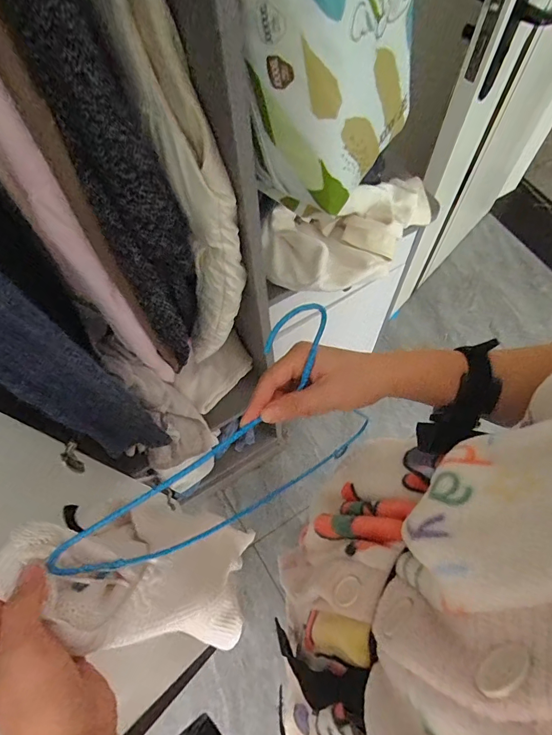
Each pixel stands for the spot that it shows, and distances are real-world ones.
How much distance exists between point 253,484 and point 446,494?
1.142m

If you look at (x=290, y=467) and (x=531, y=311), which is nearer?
(x=290, y=467)

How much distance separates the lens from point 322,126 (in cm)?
39.2

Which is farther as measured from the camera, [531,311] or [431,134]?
[531,311]

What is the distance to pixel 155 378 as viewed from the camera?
670 millimetres

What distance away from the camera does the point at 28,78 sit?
0.327m

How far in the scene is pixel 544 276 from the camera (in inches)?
64.55

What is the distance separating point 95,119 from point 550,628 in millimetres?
435

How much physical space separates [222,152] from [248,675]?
1281 millimetres

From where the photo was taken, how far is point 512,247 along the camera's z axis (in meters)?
1.691

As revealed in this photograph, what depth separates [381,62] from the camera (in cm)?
39.6

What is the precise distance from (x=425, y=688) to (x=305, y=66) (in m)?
0.436

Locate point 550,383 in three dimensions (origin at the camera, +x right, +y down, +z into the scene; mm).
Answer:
(180, 11, 253)

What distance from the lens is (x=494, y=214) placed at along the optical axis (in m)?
1.775

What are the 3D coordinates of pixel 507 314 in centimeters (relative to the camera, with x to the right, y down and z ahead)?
(94.0, -21.4, 158.9)

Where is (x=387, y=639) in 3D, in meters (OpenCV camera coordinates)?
(0.069, 0.168, 0.238)

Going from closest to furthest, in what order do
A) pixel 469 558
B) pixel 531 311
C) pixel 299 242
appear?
pixel 469 558 → pixel 299 242 → pixel 531 311

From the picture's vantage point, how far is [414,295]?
63.35 inches

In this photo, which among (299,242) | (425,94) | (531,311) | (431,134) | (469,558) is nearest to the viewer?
(469,558)

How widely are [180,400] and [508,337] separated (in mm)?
1326

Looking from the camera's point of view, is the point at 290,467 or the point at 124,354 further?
the point at 290,467

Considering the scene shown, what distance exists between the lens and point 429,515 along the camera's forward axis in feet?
0.767

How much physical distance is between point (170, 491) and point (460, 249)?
144.4 cm
